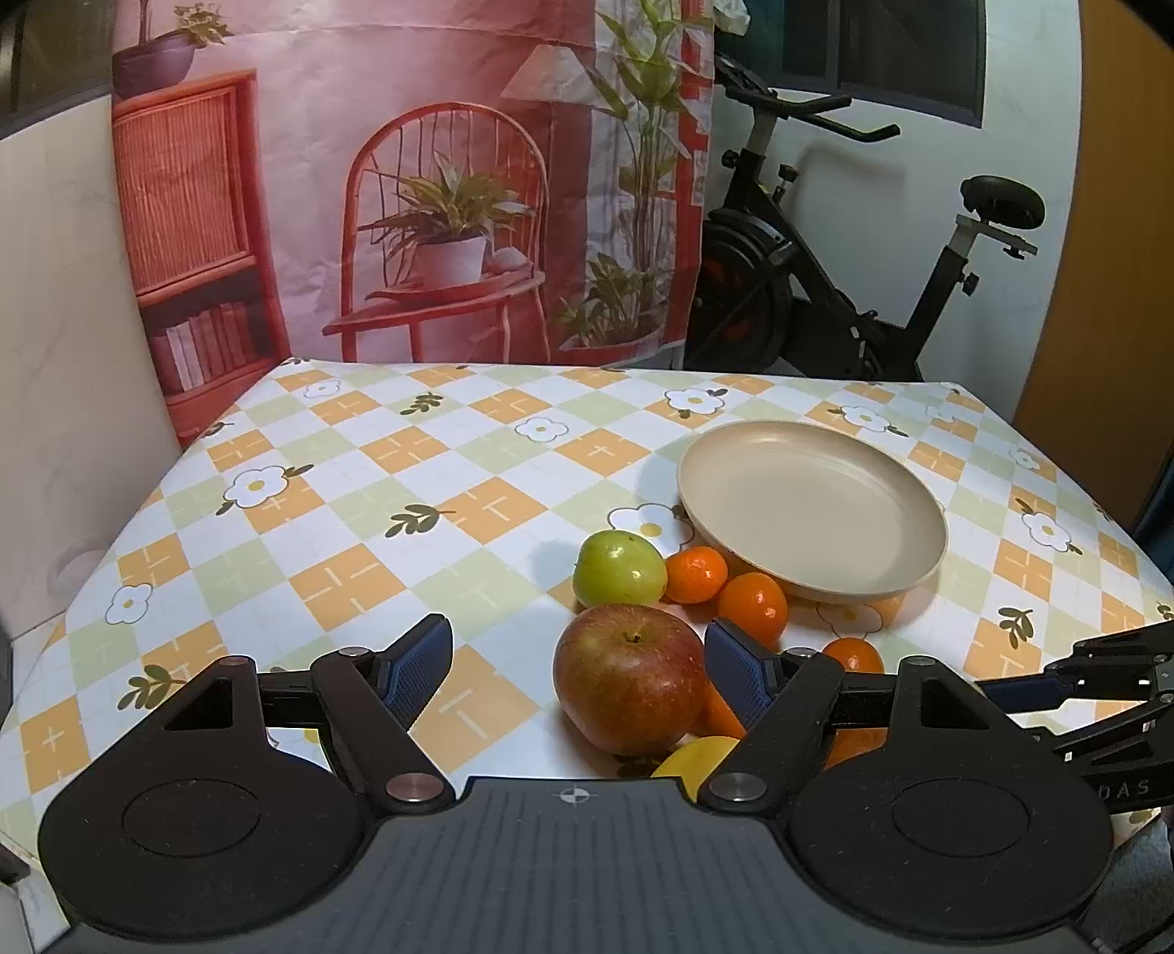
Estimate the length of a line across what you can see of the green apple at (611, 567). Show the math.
Real span ≈ 4.6 cm
Opposite edges: (575, 569), (665, 566)
Apparent span = √((665 − 575)² + (569 − 566)²) = 90 px
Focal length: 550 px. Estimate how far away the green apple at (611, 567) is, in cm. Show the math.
Depth = focal length × real span / apparent span = 550 × 4.6 / 90 = 28.1 cm
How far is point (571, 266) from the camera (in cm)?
106.9
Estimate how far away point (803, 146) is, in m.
1.274
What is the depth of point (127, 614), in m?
0.260
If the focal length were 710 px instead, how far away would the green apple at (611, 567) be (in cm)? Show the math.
Depth = focal length × real span / apparent span = 710 × 4.6 / 90 = 36.3 cm
